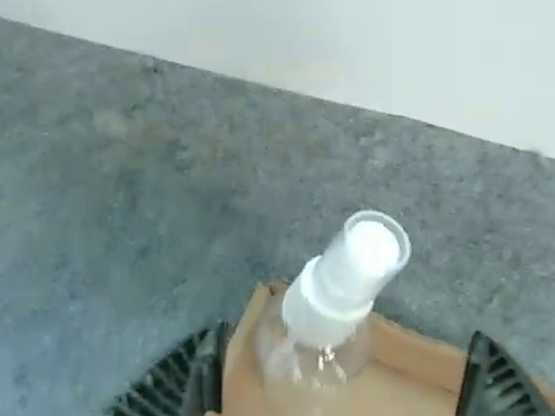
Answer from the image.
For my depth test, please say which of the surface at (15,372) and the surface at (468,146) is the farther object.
The surface at (468,146).
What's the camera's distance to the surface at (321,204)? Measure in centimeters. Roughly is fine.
About 31cm.
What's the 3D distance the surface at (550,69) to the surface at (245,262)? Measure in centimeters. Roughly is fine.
About 18cm.
